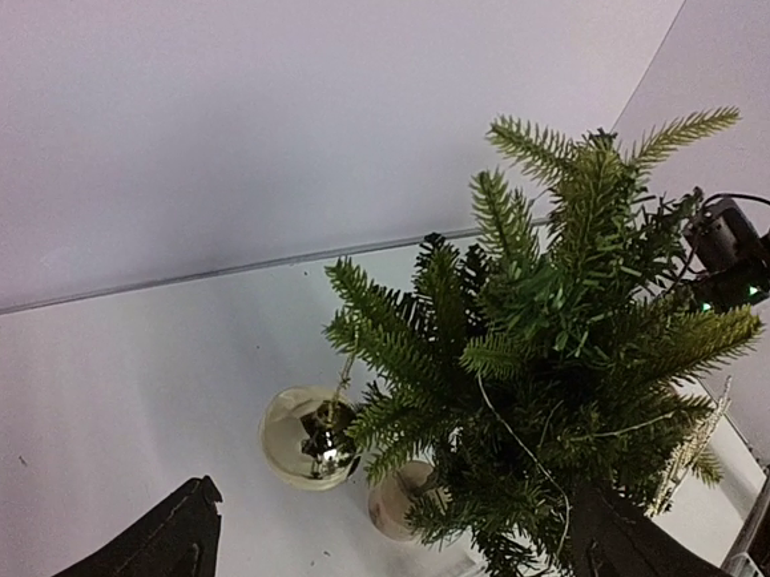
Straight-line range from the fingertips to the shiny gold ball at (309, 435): 13.0 cm.
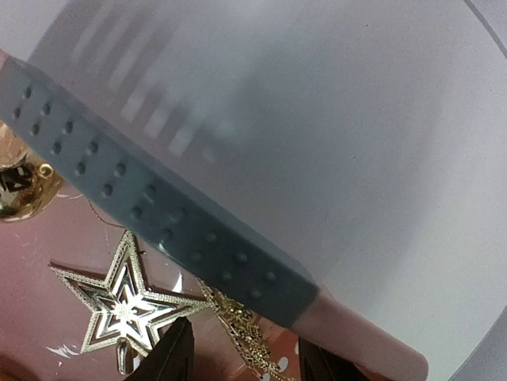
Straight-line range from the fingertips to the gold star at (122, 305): 7.5 cm.
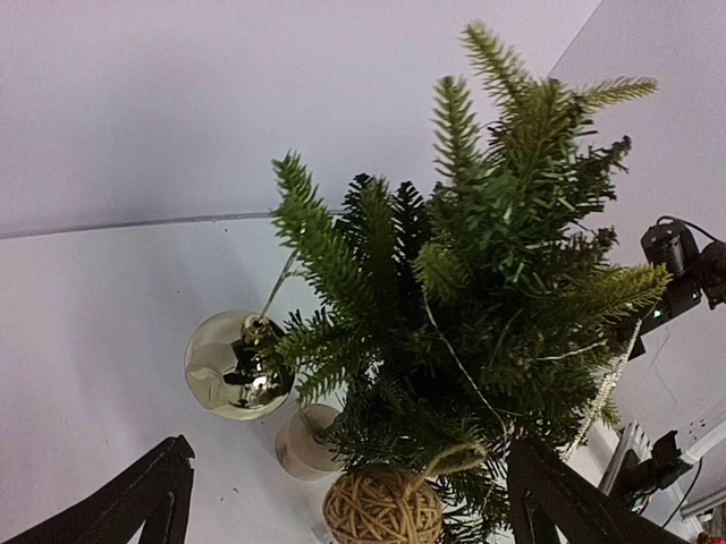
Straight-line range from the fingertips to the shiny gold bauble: 9.3 cm.
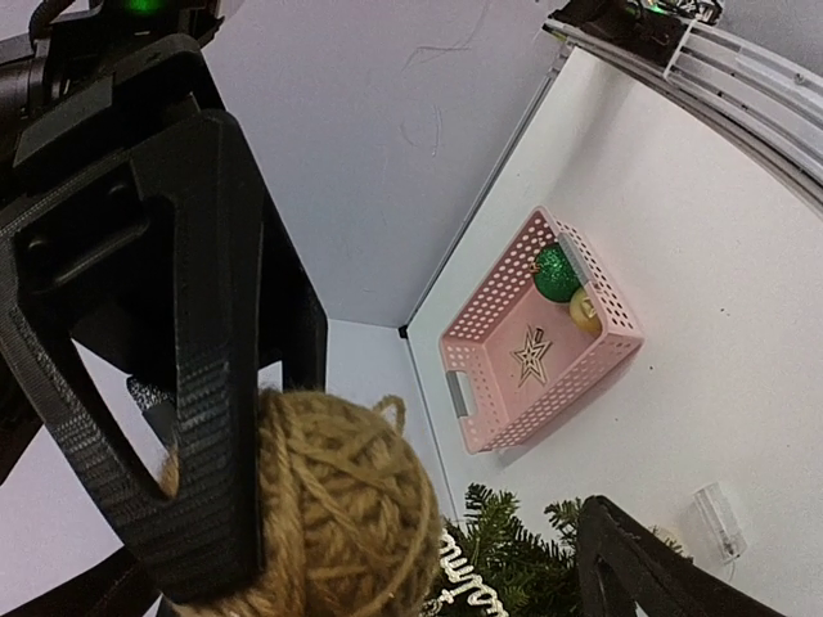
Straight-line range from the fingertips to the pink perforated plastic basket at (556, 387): 42.6 cm.
